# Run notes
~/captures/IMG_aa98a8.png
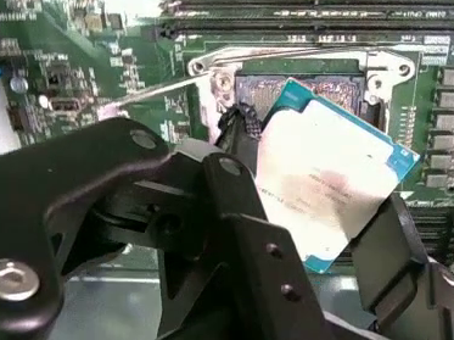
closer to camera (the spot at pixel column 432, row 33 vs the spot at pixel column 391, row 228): The spot at pixel column 391, row 228
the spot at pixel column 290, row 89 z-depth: 14.0 cm
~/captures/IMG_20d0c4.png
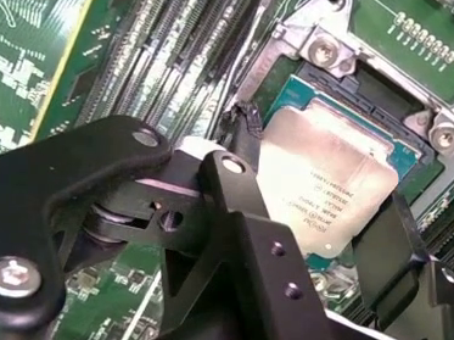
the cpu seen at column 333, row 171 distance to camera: 14.6 cm
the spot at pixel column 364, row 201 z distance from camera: 14.9 cm
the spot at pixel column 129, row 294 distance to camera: 20.1 cm
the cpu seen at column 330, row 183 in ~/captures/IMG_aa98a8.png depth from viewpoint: 14.8 cm
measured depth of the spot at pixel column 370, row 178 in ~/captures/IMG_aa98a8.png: 14.5 cm
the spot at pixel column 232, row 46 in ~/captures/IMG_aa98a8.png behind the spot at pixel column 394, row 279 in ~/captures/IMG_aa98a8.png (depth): 9.5 cm
